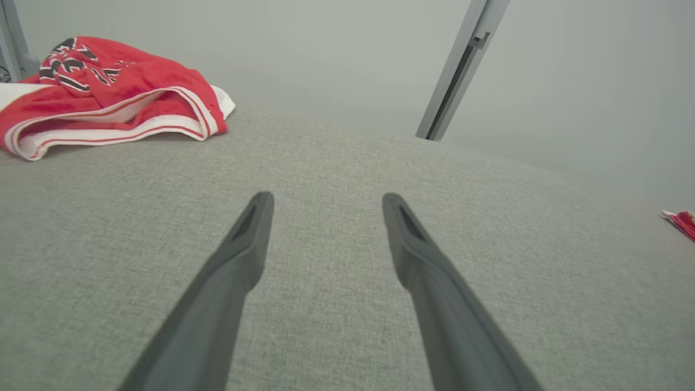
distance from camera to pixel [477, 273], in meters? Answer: about 0.228m
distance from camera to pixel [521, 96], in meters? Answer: about 0.673m
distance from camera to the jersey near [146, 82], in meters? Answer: about 0.296m
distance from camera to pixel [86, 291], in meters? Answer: about 0.155m
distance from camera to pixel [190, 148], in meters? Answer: about 0.273m
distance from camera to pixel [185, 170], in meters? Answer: about 0.246m
